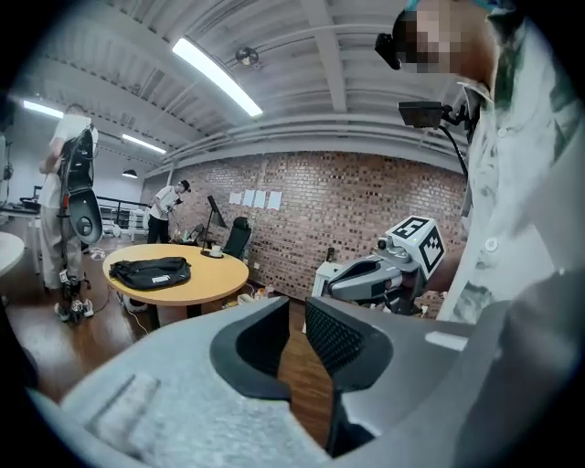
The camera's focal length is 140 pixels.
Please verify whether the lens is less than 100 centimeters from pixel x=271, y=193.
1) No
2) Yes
1
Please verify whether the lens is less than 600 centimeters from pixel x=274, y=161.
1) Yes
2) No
1
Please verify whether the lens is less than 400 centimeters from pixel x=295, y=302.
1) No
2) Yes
2
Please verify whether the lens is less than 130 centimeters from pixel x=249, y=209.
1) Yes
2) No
2
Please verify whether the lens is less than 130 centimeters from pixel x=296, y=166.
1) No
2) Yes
1
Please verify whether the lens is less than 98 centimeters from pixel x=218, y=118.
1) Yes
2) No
2
